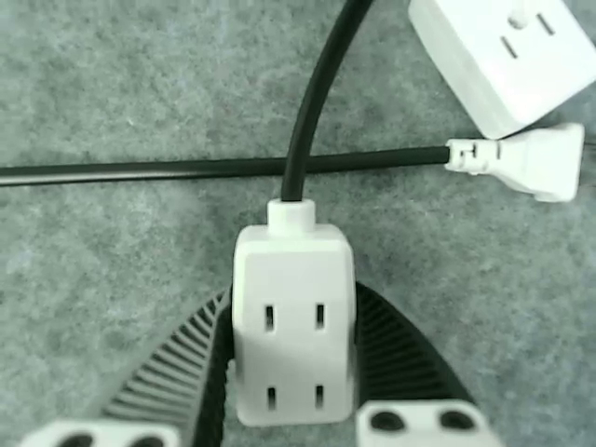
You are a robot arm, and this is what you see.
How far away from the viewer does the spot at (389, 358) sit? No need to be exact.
approximately 9 centimeters
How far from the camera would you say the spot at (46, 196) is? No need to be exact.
approximately 12 centimeters
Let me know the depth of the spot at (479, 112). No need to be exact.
approximately 12 centimeters
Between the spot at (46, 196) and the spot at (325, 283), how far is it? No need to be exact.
approximately 9 centimeters
